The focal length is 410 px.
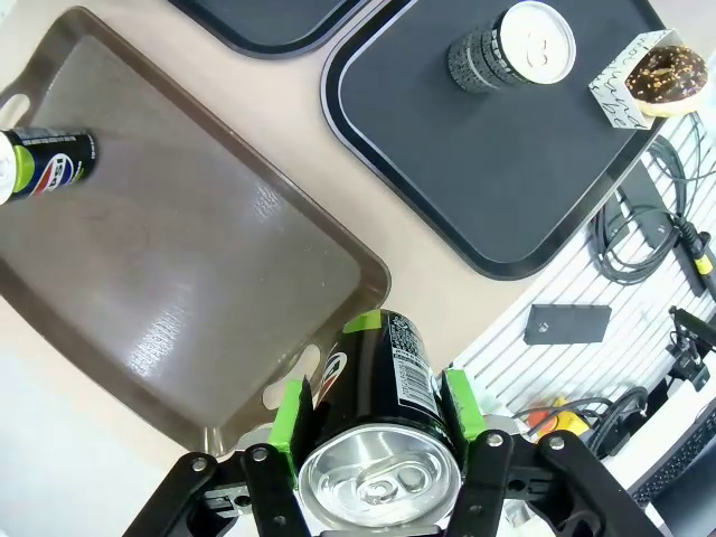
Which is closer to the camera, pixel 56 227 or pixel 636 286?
pixel 56 227

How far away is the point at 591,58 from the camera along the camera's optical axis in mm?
297

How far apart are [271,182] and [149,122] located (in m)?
0.119

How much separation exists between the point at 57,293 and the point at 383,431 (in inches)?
15.33

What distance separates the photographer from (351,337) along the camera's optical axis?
160 millimetres

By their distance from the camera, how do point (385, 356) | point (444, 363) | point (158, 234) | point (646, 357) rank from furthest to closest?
point (646, 357)
point (444, 363)
point (158, 234)
point (385, 356)

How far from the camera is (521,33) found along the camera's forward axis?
0.190 meters

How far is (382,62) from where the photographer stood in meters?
0.292

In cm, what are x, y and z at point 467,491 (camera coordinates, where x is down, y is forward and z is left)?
(4.9, 8.0, -2.5)

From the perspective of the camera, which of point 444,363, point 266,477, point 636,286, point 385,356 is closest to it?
point 266,477

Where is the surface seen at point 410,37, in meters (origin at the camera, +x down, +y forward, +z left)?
(-0.190, 0.286, -0.042)

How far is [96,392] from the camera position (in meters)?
0.375

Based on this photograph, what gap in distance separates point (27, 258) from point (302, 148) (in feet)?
1.004

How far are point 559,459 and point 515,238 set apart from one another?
0.292m

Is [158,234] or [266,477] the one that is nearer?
[266,477]

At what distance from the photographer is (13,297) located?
0.315 metres

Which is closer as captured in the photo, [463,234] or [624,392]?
[463,234]

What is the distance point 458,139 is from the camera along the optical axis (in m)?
0.318

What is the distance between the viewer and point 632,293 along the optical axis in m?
0.564

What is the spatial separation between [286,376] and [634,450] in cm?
72.9

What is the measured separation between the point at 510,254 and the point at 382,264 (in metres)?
0.123

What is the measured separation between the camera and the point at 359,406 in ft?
0.360

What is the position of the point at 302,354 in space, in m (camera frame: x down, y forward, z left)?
(0.075, 0.374, 0.052)
